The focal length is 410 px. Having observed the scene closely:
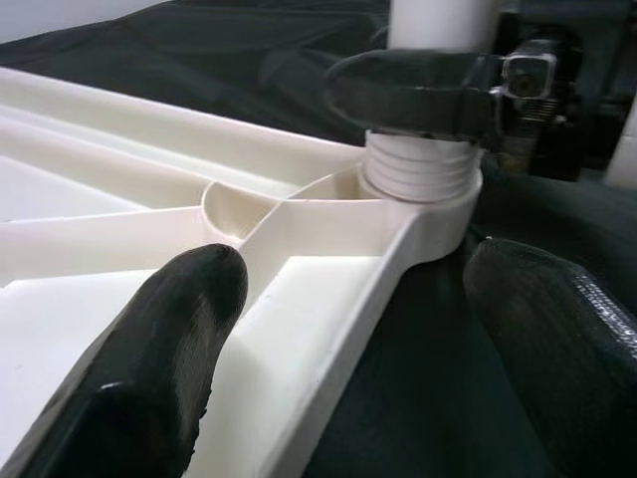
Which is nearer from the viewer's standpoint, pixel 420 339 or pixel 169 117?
pixel 420 339

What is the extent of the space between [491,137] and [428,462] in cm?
9.4

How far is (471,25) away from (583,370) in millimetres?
93

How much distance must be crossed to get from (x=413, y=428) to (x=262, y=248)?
78mm

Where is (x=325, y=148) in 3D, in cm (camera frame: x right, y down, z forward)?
(0.1, -3.9, 17.5)

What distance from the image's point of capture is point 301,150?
7.15 inches

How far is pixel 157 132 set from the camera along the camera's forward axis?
0.697ft

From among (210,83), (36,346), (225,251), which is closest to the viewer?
(225,251)

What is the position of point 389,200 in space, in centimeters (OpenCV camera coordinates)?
(2.4, -1.4, 14.8)

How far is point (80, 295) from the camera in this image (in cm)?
16.8

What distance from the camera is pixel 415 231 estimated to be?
151 mm

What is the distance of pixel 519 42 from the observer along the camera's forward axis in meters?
0.114

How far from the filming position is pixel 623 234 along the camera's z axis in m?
0.174

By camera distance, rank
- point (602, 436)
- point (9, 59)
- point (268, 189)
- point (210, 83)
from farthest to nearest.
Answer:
point (9, 59) > point (210, 83) > point (268, 189) > point (602, 436)

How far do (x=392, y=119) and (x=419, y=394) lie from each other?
0.087m

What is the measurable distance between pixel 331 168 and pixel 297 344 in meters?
0.082

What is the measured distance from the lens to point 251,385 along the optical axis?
4.62 inches

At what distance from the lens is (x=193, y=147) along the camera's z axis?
208 millimetres

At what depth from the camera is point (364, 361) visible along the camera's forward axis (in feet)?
0.463

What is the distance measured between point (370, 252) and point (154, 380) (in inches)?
4.39

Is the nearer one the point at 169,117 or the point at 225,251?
the point at 225,251

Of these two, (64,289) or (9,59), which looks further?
(9,59)

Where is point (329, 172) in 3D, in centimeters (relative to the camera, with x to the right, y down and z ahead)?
(0.3, -2.9, 18.0)
